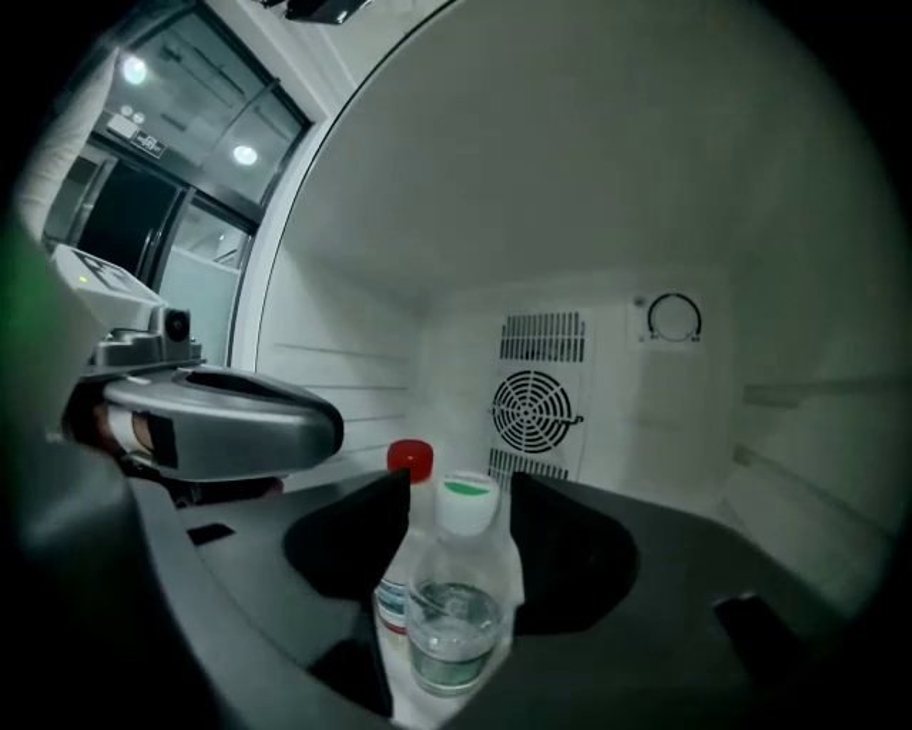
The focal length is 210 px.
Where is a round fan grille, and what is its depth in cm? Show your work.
Pixel: (535, 411)
Edge pixels: (509, 375), (553, 448)
Span in pixels = sqrt((553 - 509)**2 + (448 - 375)**2) = 85 px
True span ~ 8.4 cm
Distance from the camera = focal length * true span / span in pixels = 210 * 8.4 / 85 = 20.8 cm
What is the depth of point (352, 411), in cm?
24.3
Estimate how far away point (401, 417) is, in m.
0.299
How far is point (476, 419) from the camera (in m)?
0.247
